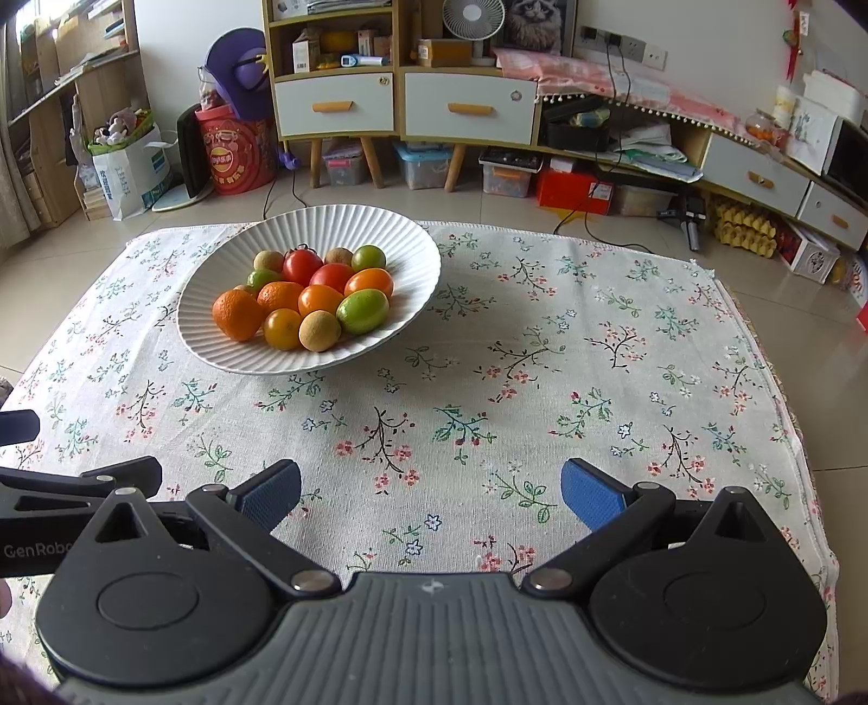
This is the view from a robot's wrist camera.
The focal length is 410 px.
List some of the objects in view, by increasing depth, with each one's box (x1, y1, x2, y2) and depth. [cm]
- orange fruit: [212, 289, 265, 342], 24.8 cm
- green tomato: [336, 289, 389, 335], 24.9 cm
- orange fruit: [263, 308, 302, 351], 24.9 cm
- orange fruit: [298, 285, 344, 318], 26.3 cm
- orange fruit: [257, 281, 304, 313], 26.8 cm
- orange tomato: [344, 268, 394, 298], 27.2 cm
- red tomato: [309, 263, 355, 293], 29.1 cm
- green tomato: [246, 269, 283, 296], 29.4 cm
- green tomato: [351, 245, 386, 272], 30.3 cm
- red tomato: [283, 248, 323, 286], 30.5 cm
- white fluted bowl: [177, 204, 441, 375], 30.7 cm
- yellow egg carton: [713, 199, 777, 258], 102.4 cm
- red box: [536, 167, 614, 215], 107.4 cm
- white plastic bag: [93, 125, 171, 221], 109.6 cm
- clear plastic storage box: [479, 148, 542, 198], 110.5 cm
- red bucket: [195, 105, 276, 195], 112.5 cm
- clear plastic storage box: [393, 143, 451, 190], 113.8 cm
- clear plastic storage box: [323, 143, 367, 186], 115.2 cm

